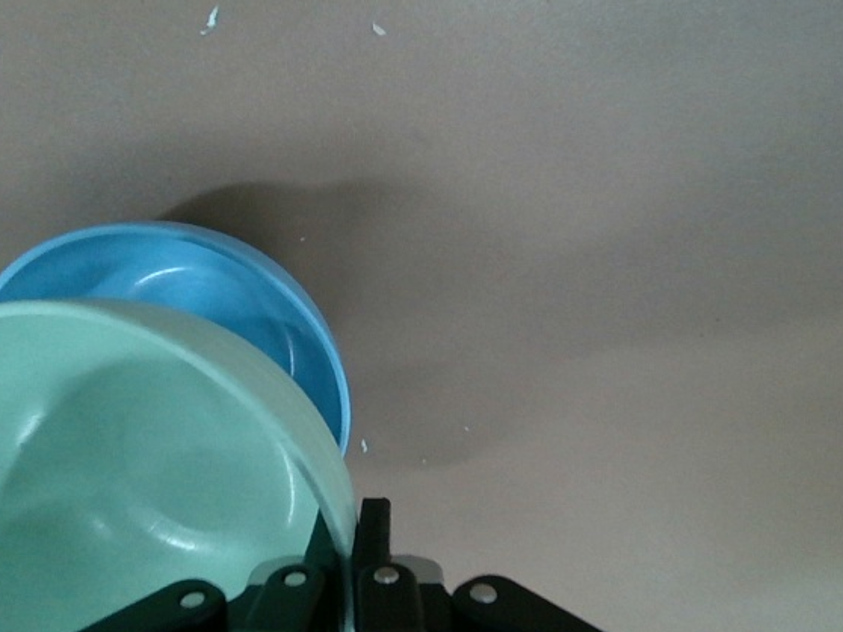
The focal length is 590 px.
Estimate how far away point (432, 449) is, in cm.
27.7
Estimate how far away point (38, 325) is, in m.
0.145
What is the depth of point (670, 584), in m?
0.307
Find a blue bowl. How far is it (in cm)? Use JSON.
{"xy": [197, 269], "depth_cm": 21.8}
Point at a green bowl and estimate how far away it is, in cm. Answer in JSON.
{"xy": [109, 451], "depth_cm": 17.9}
